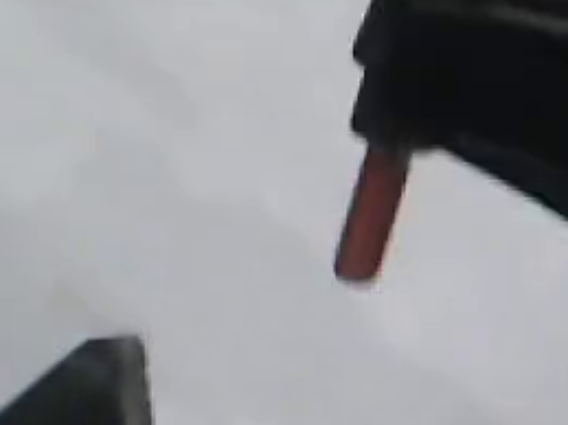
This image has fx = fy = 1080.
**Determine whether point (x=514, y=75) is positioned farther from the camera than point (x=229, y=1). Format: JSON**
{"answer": false}

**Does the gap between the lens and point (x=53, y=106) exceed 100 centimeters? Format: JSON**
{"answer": false}

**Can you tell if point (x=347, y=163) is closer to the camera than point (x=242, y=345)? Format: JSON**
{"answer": false}

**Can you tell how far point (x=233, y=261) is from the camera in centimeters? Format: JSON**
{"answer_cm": 47.9}

